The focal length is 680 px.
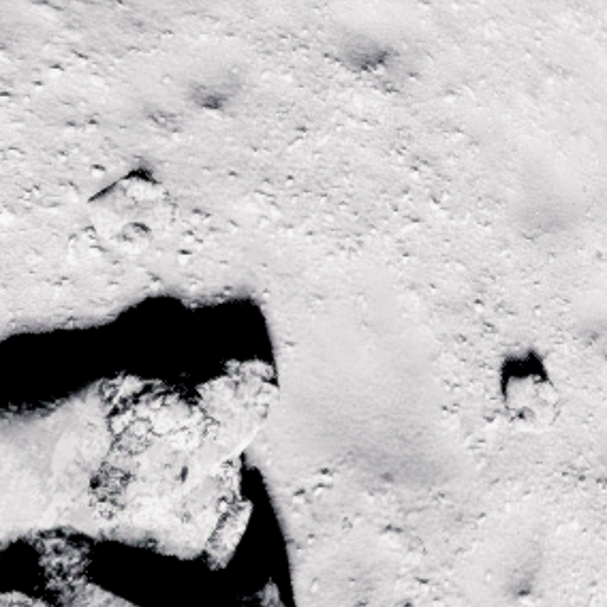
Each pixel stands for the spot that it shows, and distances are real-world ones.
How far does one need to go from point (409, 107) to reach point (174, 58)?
1945mm

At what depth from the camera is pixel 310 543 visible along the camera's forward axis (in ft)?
15.0

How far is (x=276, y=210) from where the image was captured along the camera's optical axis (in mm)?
4936

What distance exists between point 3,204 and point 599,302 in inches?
189

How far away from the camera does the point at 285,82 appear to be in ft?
17.1

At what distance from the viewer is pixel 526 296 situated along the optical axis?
5686 mm

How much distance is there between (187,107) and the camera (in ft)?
15.9

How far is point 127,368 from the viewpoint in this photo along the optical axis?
416 cm

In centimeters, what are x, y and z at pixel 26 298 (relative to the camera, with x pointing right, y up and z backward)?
(-152, 7, -424)

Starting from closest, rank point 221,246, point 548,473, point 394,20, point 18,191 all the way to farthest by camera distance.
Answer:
point 18,191, point 221,246, point 548,473, point 394,20

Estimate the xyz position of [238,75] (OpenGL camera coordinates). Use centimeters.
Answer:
(-48, 170, -505)

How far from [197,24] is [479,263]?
2892 millimetres

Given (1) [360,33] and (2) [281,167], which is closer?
(2) [281,167]

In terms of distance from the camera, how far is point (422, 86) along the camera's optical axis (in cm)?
572

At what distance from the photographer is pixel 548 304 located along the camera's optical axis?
18.9 ft

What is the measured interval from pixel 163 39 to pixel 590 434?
15.1 feet

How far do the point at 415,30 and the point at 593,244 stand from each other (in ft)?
8.59

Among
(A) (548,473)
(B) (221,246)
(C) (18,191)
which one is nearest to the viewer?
(C) (18,191)

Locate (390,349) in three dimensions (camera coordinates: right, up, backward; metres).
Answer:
(0.65, -0.32, -5.06)

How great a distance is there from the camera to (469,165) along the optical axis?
573 centimetres

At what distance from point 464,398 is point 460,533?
3.02 feet

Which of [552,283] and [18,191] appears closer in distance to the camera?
[18,191]
